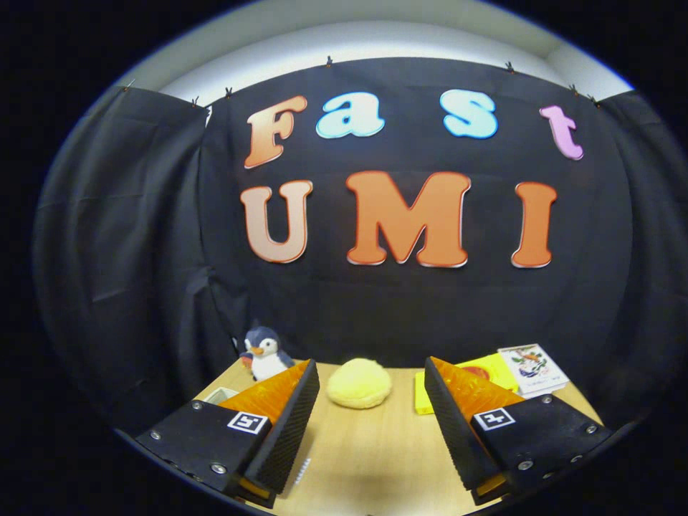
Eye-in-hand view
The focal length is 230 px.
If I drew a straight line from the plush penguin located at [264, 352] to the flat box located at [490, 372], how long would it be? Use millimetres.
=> Roughly 638 mm.
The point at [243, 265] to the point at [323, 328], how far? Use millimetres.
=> It comes to 476 mm.
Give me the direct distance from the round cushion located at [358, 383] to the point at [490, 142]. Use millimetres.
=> Roughly 866 mm.
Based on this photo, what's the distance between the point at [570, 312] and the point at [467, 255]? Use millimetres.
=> That's roughly 483 mm.
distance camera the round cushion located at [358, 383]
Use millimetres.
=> 507 mm, roughly.
